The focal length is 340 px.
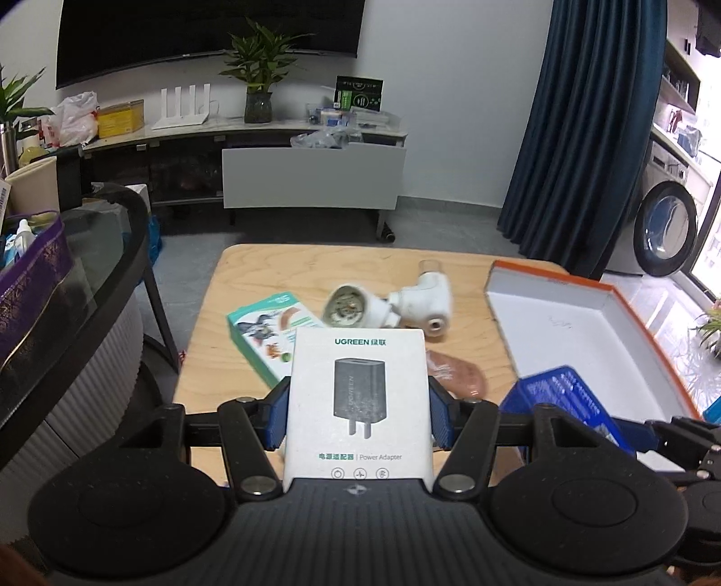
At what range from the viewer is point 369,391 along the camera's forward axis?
0.419 ft

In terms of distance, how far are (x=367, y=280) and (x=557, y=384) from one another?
0.914ft

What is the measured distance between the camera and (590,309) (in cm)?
43.5

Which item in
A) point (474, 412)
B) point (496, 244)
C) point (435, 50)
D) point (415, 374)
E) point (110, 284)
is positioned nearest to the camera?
point (474, 412)

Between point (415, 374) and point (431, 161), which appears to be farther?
point (431, 161)

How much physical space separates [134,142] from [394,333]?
124.1 centimetres

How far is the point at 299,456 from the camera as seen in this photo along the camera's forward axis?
113 mm

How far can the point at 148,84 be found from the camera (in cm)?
99.3

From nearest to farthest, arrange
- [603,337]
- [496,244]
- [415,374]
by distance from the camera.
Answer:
[415,374] → [603,337] → [496,244]

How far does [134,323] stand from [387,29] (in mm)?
1449

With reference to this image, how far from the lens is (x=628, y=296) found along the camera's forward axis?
1.359 metres

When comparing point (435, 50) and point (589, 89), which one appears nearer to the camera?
point (589, 89)

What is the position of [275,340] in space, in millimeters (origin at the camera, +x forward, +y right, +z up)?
(276, -69, -28)

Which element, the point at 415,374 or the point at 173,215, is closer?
the point at 415,374

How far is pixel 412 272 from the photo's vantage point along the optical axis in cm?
45.0

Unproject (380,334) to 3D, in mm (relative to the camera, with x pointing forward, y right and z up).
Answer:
(143, 9, -12)

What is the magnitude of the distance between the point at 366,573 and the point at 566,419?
75 mm

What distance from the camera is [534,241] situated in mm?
1370

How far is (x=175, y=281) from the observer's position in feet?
3.259

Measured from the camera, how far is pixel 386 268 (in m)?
0.451

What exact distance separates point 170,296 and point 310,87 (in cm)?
103.4

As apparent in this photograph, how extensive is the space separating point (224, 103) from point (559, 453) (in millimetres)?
1537

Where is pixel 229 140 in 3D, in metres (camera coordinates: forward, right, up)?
(0.993, -0.442, 0.575)
